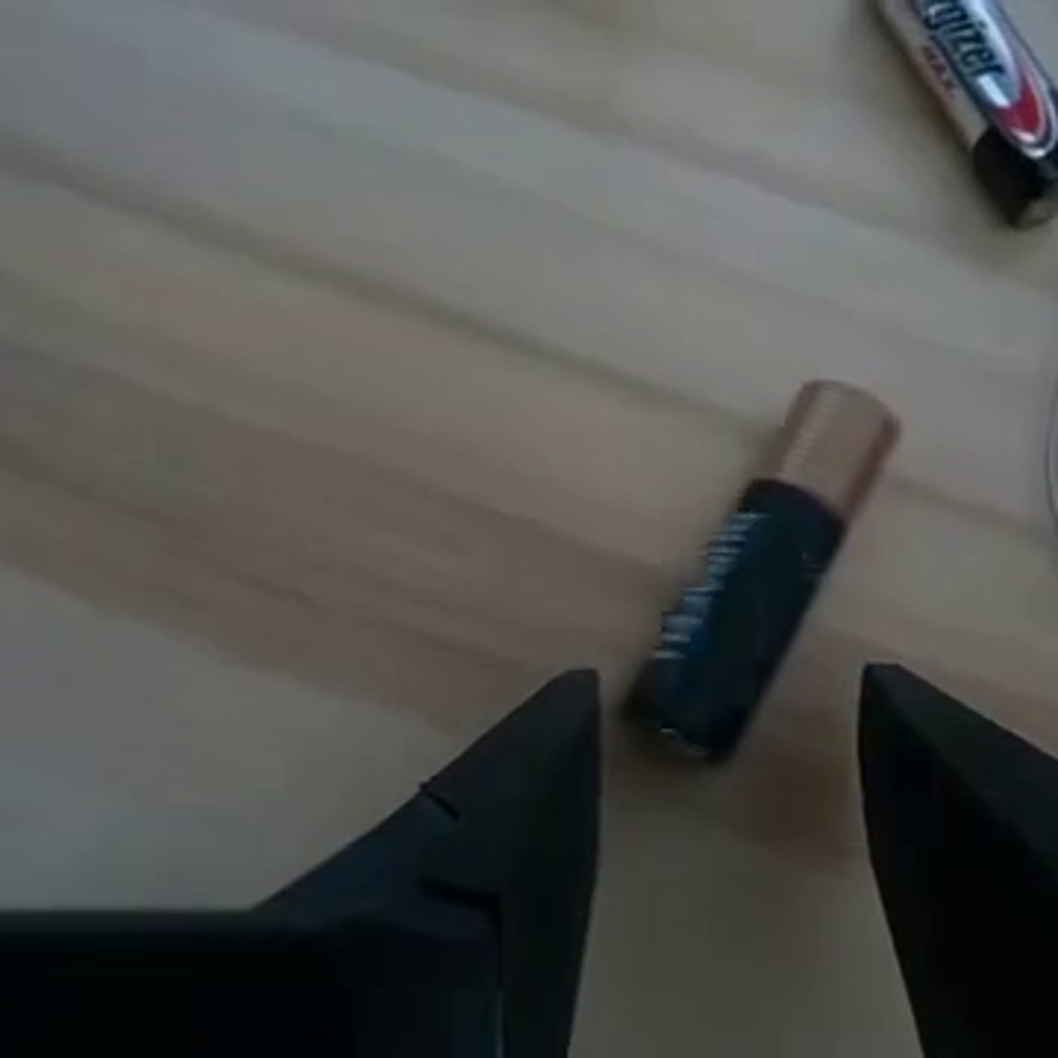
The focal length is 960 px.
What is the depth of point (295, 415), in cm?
12.4
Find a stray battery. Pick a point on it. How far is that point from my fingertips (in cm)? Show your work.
Where the fingertips would meet: at (712, 695), depth ≈ 10.9 cm
Stray battery: at (1030, 145), depth ≈ 13.9 cm
Ahead = object depth − fingertip depth = 13.9 − 10.9 = 3.0 cm
Right of the fingertips ≈ 4.9 cm
Down from the fingertips ≈ -7.5 cm
Total distance = √(ahead² + right² + down²) = √(3.0² + 4.9² + (-7.5)²) = 9.4 cm
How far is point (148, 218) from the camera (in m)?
0.130
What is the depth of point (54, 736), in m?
0.109
